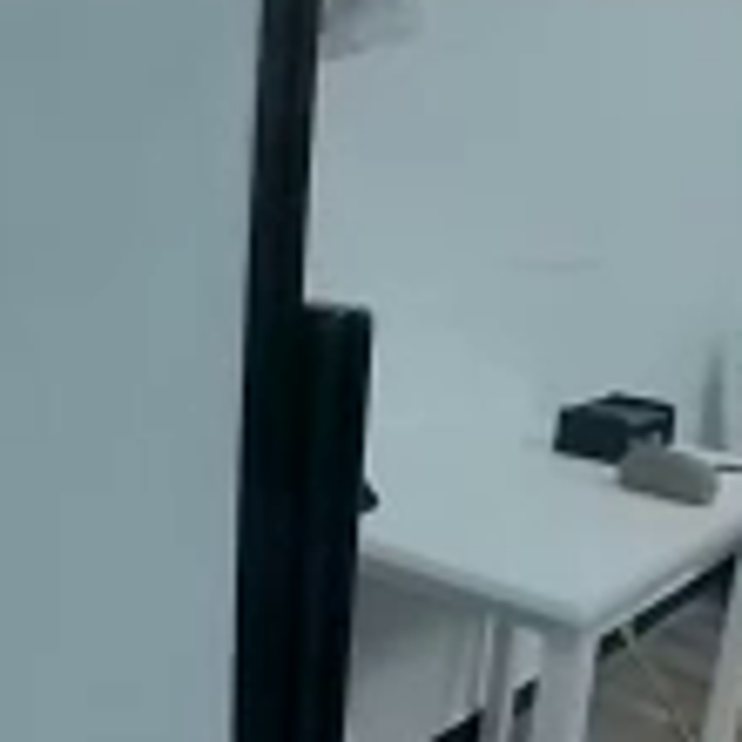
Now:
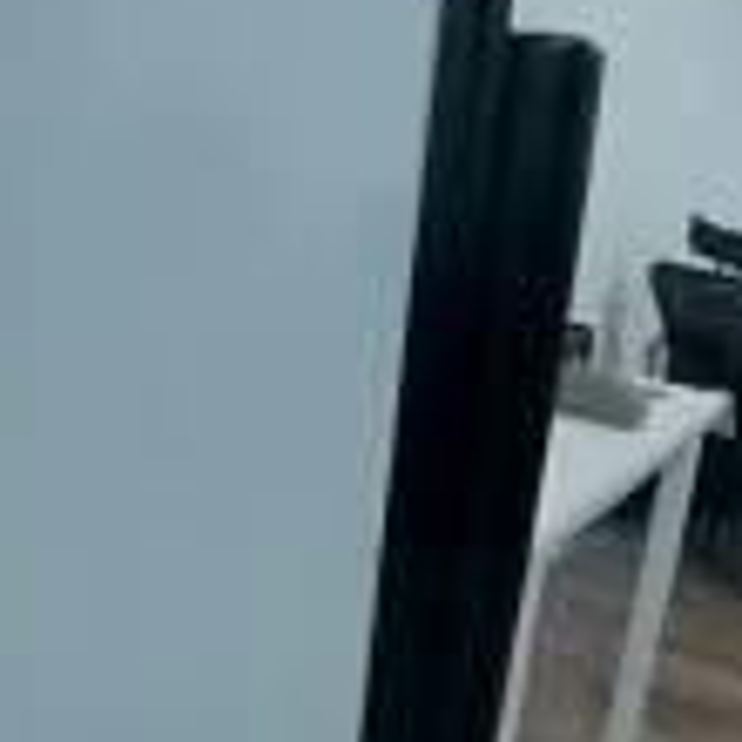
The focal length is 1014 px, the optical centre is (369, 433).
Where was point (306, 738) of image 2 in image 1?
[180, 741]
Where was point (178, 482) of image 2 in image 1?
[71, 593]
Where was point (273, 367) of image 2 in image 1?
[129, 531]
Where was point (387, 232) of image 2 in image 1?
[210, 447]
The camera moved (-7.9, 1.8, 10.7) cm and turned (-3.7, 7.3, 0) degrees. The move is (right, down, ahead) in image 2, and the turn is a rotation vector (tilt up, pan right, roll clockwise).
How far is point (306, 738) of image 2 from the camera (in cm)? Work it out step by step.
Same point in image 1: (180, 741)
Lens distortion: too large to triangulate
Depth by eye ~ 17.1 cm
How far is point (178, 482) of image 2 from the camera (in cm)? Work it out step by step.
Same point in image 1: (71, 593)
Lens distortion: too large to triangulate
Depth by eye ~ 12.5 cm
